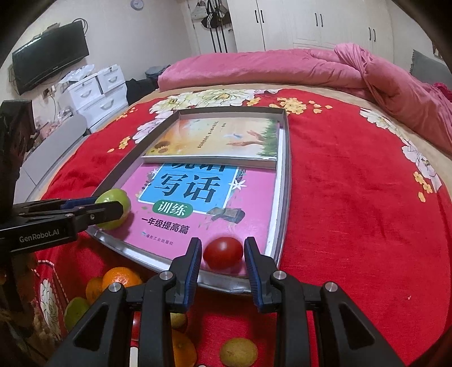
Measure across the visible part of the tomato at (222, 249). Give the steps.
True span ≈ 2.3 cm
Edges: (221, 236), (224, 270)
Span in pixels = √((224 - 221)² + (270 - 236)²) = 34 px
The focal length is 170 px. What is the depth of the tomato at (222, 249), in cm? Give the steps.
Depth = focal length · true span / span in pixels = 170 · 2.3 / 34 = 11.5 cm
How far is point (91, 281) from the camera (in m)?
0.121
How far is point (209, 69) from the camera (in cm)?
58.2
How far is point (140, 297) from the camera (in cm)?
6.3
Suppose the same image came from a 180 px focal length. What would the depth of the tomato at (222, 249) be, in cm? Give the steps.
Depth = focal length · true span / span in pixels = 180 · 2.3 / 34 = 12.2 cm
